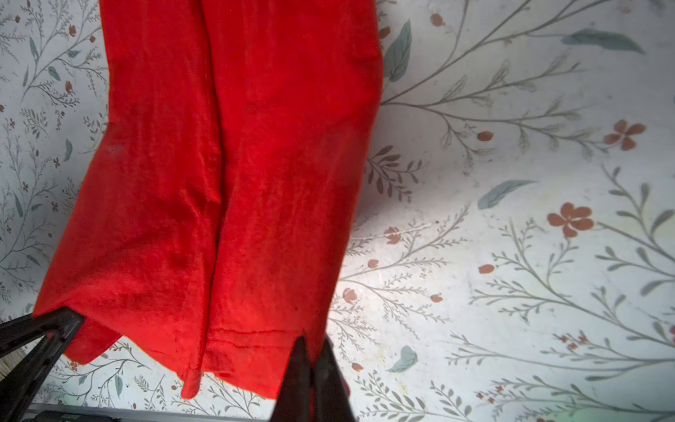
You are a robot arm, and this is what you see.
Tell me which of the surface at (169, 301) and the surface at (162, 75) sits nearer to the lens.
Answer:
When the surface at (169, 301) and the surface at (162, 75) are compared by distance to the camera, the closer is the surface at (169, 301).
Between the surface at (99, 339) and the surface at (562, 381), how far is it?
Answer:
The surface at (562, 381) and the surface at (99, 339) are 0.310 meters apart.
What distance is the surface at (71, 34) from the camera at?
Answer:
The distance from the camera to the surface at (71, 34) comes out to 0.238 meters.
